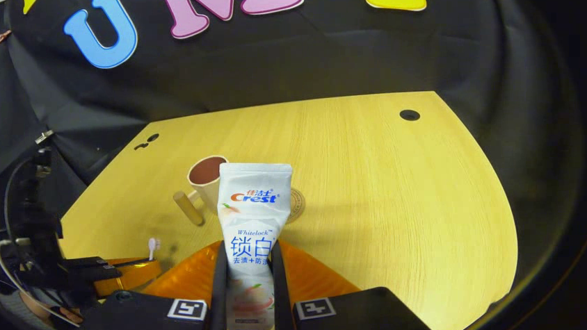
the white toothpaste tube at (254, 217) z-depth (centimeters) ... 13
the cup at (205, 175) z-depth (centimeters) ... 37
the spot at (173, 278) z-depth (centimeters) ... 8
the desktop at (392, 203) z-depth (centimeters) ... 33
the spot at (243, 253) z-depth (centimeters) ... 12
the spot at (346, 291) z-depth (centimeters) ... 8
